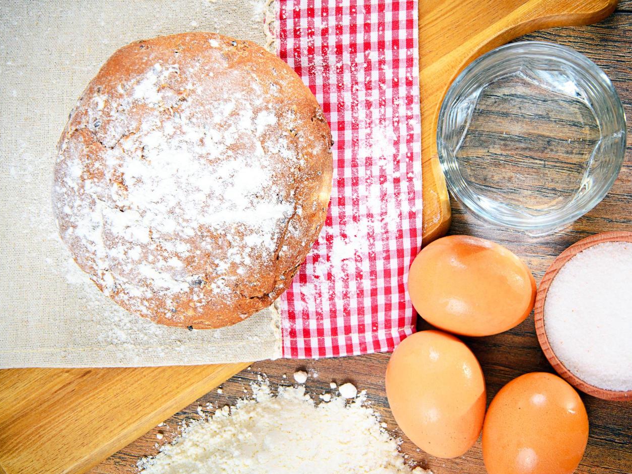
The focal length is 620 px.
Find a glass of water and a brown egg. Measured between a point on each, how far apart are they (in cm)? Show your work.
Glass of water: at (531, 136), depth ≈ 28.4 cm
Brown egg: at (437, 392), depth ≈ 26.4 cm
Offset across the image ≈ 12.2 cm
Depth offset = 28.4 - 26.4 = 2.0 cm
Distance = √(offset across the image² + depth offset²) = √(12.2² + 2.0²) = 12.4 cm
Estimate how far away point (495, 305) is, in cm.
26.2
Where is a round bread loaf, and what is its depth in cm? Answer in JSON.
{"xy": [192, 179], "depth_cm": 24.2}
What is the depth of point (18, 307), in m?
0.30
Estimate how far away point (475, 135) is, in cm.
28.6
